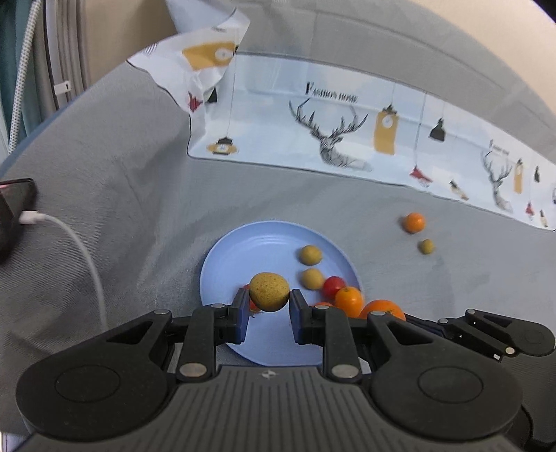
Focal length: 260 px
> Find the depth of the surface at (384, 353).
0.069 metres.
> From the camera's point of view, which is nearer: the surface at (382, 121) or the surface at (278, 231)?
The surface at (278, 231).
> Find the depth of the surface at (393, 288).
0.337 metres.
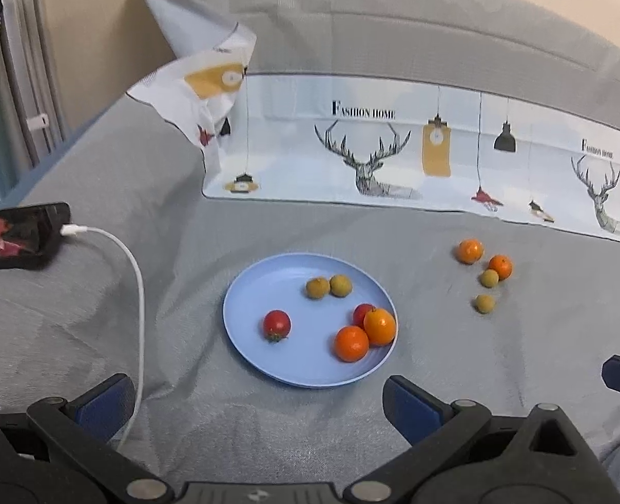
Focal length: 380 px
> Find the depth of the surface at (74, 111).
0.861 metres.
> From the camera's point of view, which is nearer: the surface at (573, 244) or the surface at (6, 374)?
The surface at (6, 374).
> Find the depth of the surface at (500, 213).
0.674 metres.
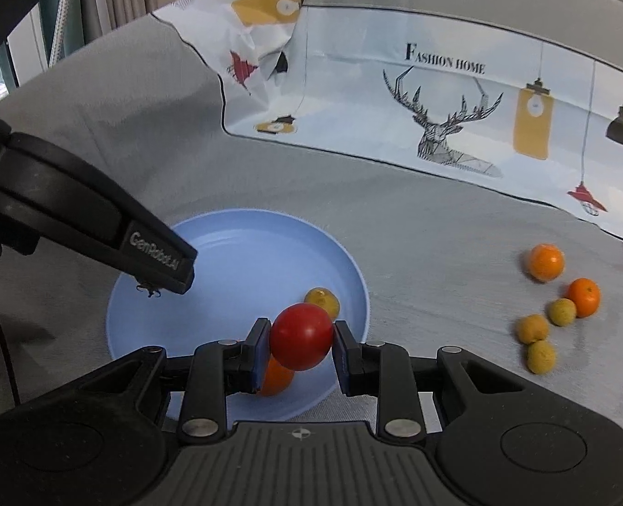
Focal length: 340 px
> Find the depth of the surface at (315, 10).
0.455 metres.
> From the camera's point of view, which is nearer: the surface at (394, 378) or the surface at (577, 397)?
The surface at (394, 378).
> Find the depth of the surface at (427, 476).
0.044 metres.
